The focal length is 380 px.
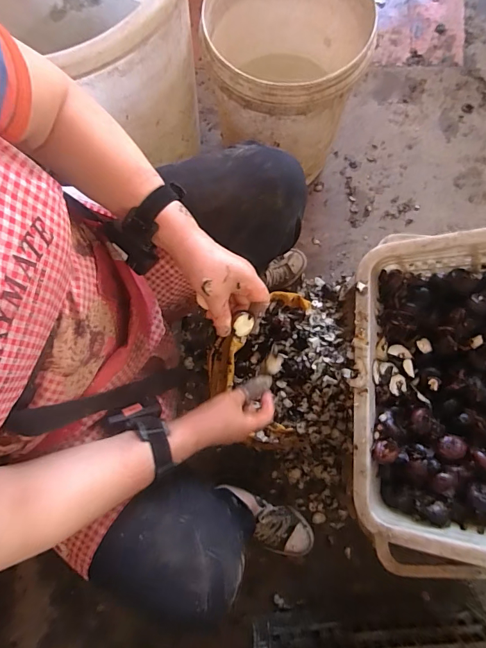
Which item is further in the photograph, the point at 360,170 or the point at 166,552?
the point at 360,170

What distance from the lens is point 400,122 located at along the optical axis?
1021 millimetres

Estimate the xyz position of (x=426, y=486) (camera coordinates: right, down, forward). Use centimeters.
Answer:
(22.1, 19.6, 45.3)

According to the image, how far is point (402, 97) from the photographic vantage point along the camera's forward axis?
40.51 inches

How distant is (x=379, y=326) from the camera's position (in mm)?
532

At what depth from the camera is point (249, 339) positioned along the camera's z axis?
82.6 cm

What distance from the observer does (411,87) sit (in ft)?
3.385

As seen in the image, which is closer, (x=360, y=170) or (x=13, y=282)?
(x=13, y=282)

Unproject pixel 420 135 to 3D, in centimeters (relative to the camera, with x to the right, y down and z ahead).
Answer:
(48.3, -51.2, 101.9)

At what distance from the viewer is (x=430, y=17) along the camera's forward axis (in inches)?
42.79

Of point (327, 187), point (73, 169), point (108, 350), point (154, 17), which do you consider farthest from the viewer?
point (327, 187)

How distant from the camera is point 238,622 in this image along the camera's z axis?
783 millimetres

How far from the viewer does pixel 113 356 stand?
44.2 cm

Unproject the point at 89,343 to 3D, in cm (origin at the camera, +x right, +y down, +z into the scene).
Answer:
(-16.5, 2.1, 40.4)

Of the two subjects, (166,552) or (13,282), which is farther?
(166,552)

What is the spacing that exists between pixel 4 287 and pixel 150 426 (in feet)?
0.804

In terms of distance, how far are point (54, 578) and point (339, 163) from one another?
1204 millimetres

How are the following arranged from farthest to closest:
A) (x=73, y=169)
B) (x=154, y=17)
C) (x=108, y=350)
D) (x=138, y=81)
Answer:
1. (x=138, y=81)
2. (x=154, y=17)
3. (x=108, y=350)
4. (x=73, y=169)

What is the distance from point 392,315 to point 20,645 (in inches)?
40.51

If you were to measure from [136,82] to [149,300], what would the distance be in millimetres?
360

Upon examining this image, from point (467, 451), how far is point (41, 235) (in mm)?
511

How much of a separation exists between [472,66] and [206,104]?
74.7 cm

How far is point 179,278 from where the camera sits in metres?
0.532
